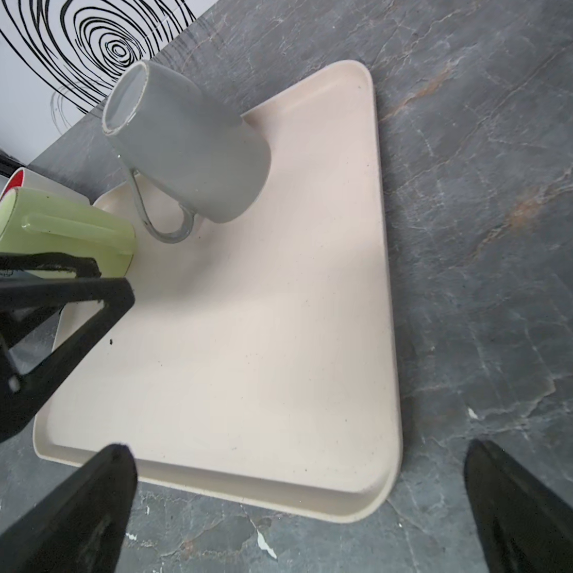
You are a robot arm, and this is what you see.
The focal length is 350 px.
Input: Would it be wrong to say the gripper is to the right of the mug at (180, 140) in the wrist camera image?
Output: no
Input: In the camera's view, which way, right or left, should the mug be pushed to move it toward the gripper?
Output: right
